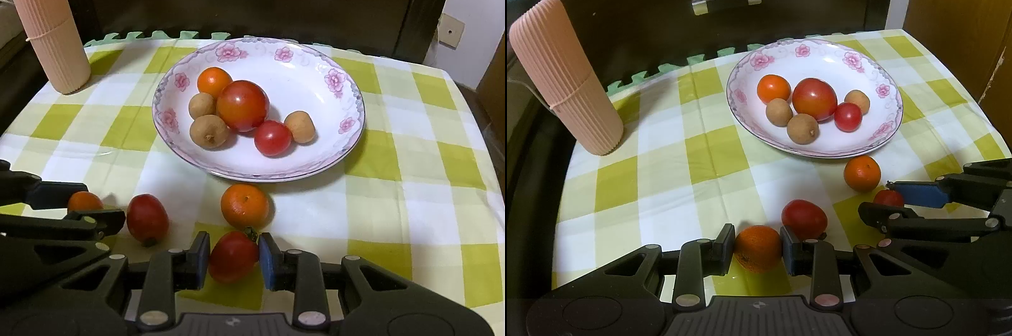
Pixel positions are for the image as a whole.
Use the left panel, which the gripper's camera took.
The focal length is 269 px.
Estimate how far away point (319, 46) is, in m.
0.30
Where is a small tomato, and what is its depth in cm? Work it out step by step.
Pixel: (272, 138)
Edge pixels: (259, 125), (285, 152)
Size in pixels = sqrt((285 - 259)^2 + (152 - 125)^2) = 37 px
Actual size: about 2.9 cm
Depth = focal length * actual size / size in pixels = 269 * 2.9 / 37 = 21.1 cm
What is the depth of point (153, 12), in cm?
32.6
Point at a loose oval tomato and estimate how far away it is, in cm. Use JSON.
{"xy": [147, 219], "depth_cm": 17.3}
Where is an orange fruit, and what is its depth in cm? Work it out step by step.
Pixel: (213, 82)
Edge pixels: (202, 93), (223, 69)
Size in pixels = sqrt((223 - 202)^2 + (93 - 69)^2) = 32 px
Actual size: about 2.9 cm
Depth = focal length * actual size / size in pixels = 269 * 2.9 / 32 = 24.4 cm
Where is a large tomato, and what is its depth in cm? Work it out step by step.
Pixel: (242, 106)
Edge pixels: (224, 87), (261, 123)
Size in pixels = sqrt((261 - 224)^2 + (123 - 87)^2) = 52 px
Actual size: about 4.2 cm
Depth = focal length * actual size / size in pixels = 269 * 4.2 / 52 = 21.7 cm
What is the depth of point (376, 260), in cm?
16.9
